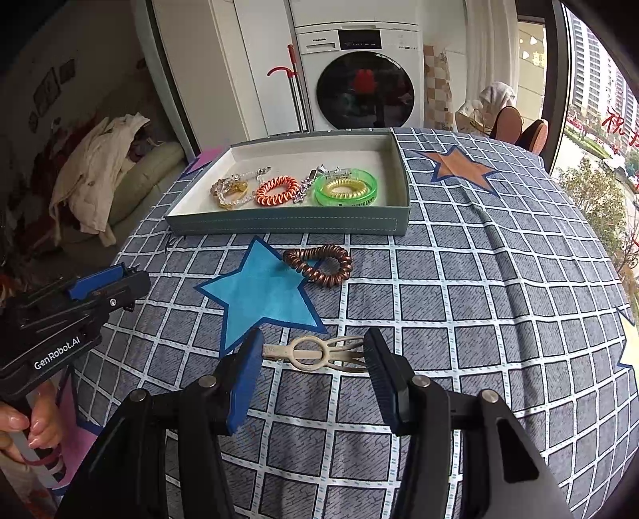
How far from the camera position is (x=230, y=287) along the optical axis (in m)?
0.22

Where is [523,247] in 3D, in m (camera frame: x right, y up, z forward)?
(0.231, 0.027, 0.194)

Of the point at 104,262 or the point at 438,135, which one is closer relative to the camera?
the point at 438,135

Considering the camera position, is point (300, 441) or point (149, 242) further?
point (149, 242)

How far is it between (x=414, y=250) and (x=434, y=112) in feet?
4.24

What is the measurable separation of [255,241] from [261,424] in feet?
0.59

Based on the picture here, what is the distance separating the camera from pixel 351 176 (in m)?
0.29

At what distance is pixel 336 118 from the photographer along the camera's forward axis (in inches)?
42.82

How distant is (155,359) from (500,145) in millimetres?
659

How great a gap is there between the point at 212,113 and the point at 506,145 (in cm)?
107.3

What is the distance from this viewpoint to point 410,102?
95.2 centimetres

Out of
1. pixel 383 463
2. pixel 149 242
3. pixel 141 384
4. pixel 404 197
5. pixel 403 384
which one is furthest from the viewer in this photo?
pixel 149 242

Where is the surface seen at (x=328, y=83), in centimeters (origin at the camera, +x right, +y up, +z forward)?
(7.4, 92.1, 93.2)

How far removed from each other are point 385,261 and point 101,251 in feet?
4.55

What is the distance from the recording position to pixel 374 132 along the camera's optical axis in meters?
0.33

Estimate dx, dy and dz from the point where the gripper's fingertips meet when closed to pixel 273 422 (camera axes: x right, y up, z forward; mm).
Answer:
(-28, -65, 13)

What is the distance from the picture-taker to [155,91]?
30.30 inches

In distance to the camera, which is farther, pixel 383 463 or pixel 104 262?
pixel 104 262

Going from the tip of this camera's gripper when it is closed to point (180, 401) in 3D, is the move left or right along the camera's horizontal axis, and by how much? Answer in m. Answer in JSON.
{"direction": "left", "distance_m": 0.042}

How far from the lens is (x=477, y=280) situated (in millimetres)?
184

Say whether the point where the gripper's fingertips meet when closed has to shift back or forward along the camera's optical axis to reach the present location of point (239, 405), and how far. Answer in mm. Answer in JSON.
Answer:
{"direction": "back", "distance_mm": 58}

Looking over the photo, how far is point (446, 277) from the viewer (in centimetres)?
19.2

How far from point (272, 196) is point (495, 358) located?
0.930 feet

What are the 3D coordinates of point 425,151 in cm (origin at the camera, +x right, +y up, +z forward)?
(18.8, 20.3, 34.4)

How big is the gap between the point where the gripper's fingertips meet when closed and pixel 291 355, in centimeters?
1.6

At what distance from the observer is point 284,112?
3.650 ft

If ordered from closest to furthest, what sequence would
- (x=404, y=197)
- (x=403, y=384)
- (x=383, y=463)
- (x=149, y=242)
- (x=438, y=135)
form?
(x=403, y=384)
(x=383, y=463)
(x=404, y=197)
(x=149, y=242)
(x=438, y=135)
